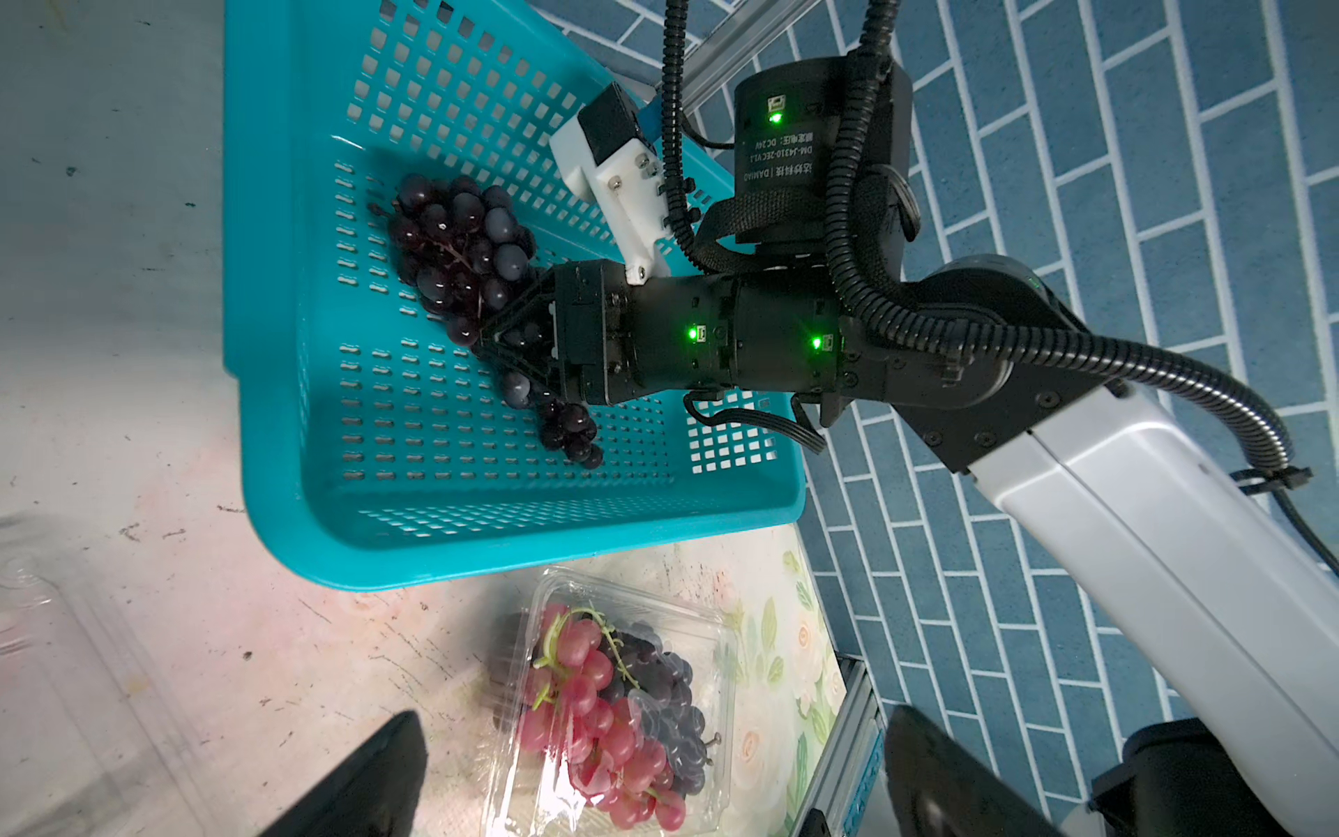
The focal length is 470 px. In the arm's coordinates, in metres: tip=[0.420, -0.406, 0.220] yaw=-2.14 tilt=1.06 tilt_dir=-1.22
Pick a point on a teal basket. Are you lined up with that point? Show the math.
Teal basket: at (402, 483)
Spot straight below the gripper: (347, 648)
Error right in the picture ≈ 0.011 m
Error up in the picture ≈ 0.077 m
Picture right, in the arm's axes = (cos(yaw), sin(yaw)) = (cos(-2.14), sin(-2.14)) = (-0.539, -0.842)
Picture up, in the arm's axes = (-sin(yaw), cos(yaw)) = (0.842, -0.539)
Move = error right * picture right + error up * picture up = 0.011 * (-0.539, -0.842) + 0.077 * (0.842, -0.539) = (0.059, -0.051) m
New position = tip + move = (0.420, -0.406) + (0.059, -0.051) = (0.479, -0.457) m
Length of the move = sqrt(0.059^2 + (-0.051)^2) = 0.078 m
Lined up (within 0.02 m)? 0.078 >= 0.02, so no
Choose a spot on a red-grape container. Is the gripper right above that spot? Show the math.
Red-grape container: at (639, 757)
Spot straight below the gripper: (347, 648)
Error right in the picture ≈ 0.136 m
Error up in the picture ≈ -0.059 m
Picture right, in the arm's axes = (cos(yaw), sin(yaw)) = (cos(-2.14), sin(-2.14)) = (-0.539, -0.842)
Picture up, in the arm's axes = (-sin(yaw), cos(yaw)) = (0.842, -0.539)
Move = error right * picture right + error up * picture up = 0.136 * (-0.539, -0.842) + (-0.059) * (0.842, -0.539) = (-0.123, -0.083) m
New position = tip + move = (0.420, -0.406) + (-0.123, -0.083) = (0.297, -0.489) m
Length of the move = sqrt((-0.123)^2 + (-0.083)^2) = 0.148 m
Lined up (within 0.02 m)? 0.148 >= 0.02, so no
